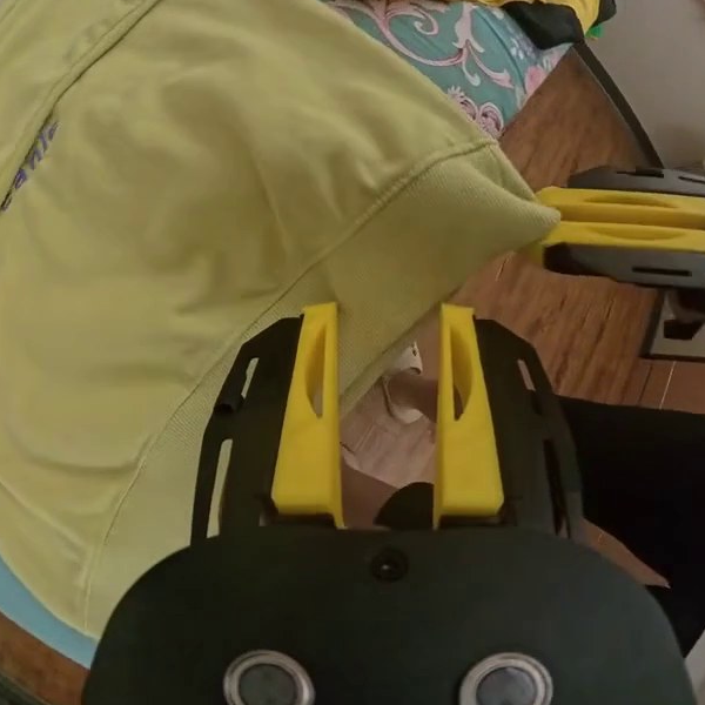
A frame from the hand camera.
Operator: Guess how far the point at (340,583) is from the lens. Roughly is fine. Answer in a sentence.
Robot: From the lens, the point at (340,583) is about 49 millimetres away.
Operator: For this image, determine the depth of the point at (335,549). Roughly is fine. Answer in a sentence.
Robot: The camera is separated from the point at (335,549) by 54 millimetres.
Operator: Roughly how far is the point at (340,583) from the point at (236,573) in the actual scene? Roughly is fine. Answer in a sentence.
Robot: The estimated distance from the point at (236,573) to the point at (340,583) is 19 millimetres.
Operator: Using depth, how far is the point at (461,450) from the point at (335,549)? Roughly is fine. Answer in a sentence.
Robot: The point at (461,450) and the point at (335,549) sit about 36 millimetres from each other.
